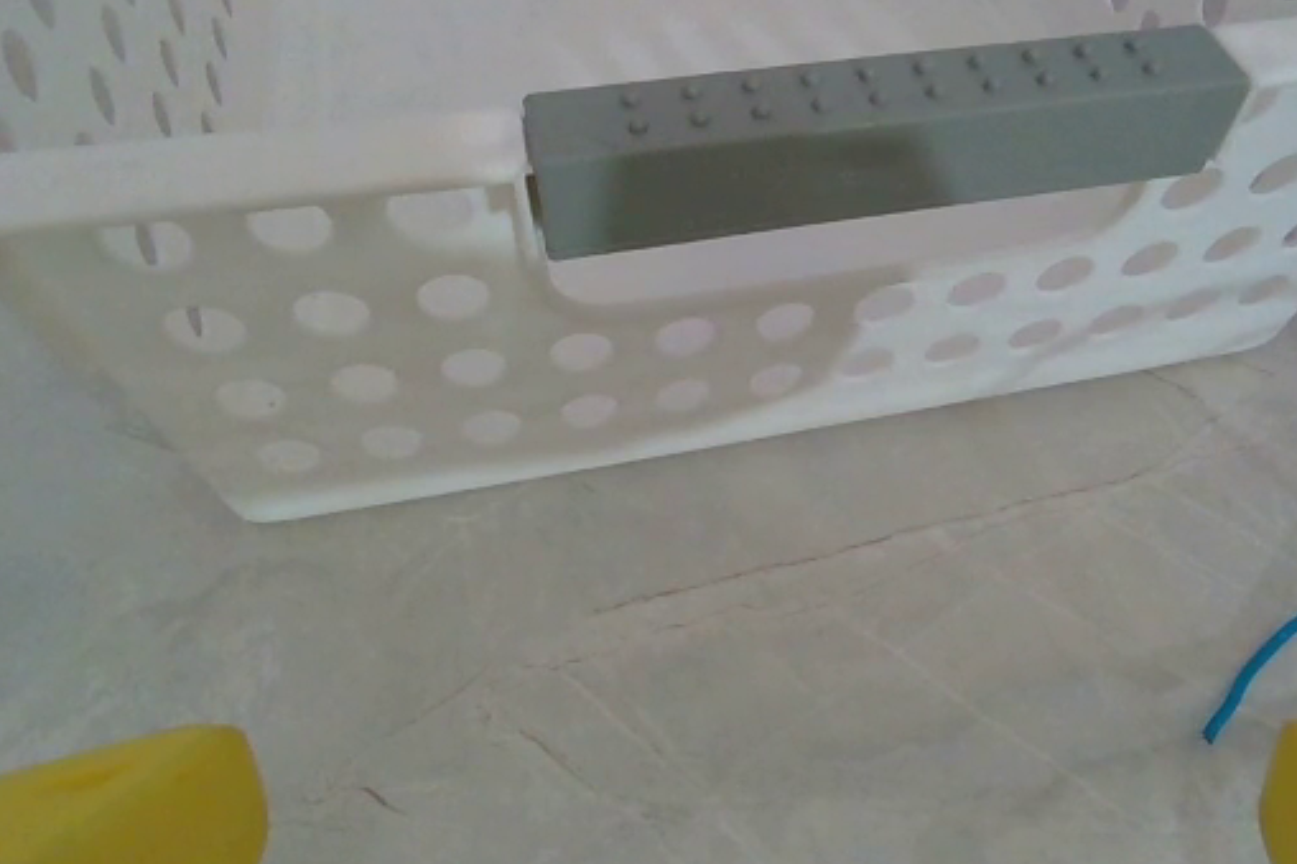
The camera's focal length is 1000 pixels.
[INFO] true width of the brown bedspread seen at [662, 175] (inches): not in view
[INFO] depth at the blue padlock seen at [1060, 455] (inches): no blue padlock in view
